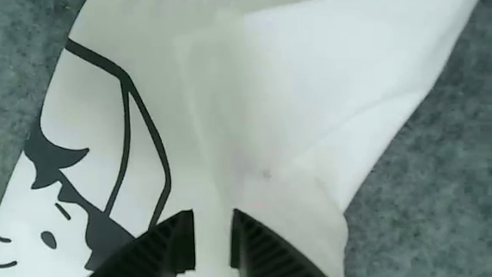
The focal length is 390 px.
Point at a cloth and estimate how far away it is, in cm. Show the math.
Pixel: (246, 79)
Edge pixels: (52, 79), (343, 216)
Span in pixels = sqrt((343 - 52)^2 + (216 - 79)^2) = 322 px
Physical span ≈ 12.9 cm
Depth = focal length * physical span / span in pixels = 390 * 12.9 / 322 = 15.6 cm
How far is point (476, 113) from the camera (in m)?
0.16
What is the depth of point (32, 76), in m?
0.17
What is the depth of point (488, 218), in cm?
16.7
